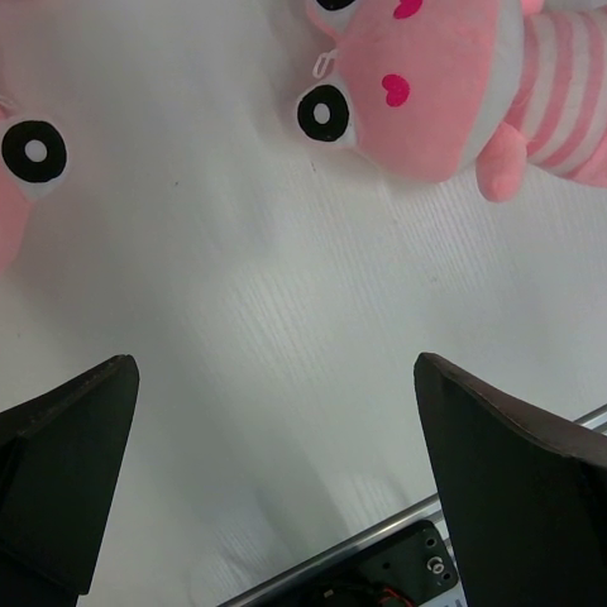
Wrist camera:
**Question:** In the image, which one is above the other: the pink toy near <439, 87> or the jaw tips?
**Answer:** the pink toy near <439, 87>

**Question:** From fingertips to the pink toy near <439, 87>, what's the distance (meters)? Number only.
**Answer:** 0.168

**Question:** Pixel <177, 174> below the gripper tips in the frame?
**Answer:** no

